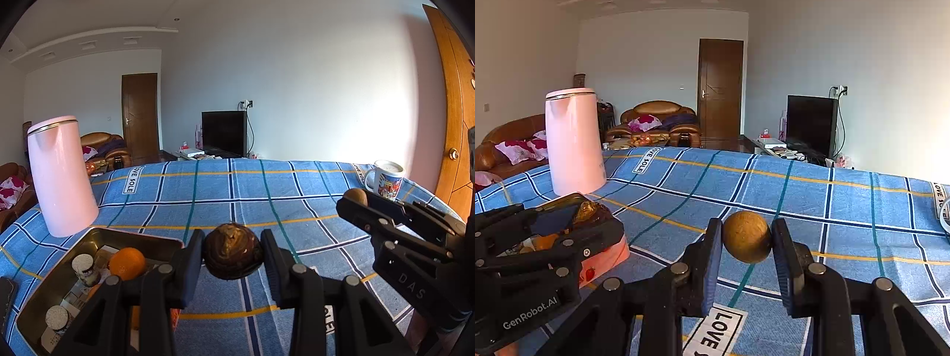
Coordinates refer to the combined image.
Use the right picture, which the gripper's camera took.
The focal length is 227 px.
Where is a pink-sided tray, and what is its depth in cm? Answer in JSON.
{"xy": [616, 253], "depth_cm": 21.6}
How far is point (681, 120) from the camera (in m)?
3.47
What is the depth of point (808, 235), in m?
0.30
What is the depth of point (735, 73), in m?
4.24
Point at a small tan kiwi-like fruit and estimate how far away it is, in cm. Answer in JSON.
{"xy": [747, 237], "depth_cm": 10.7}
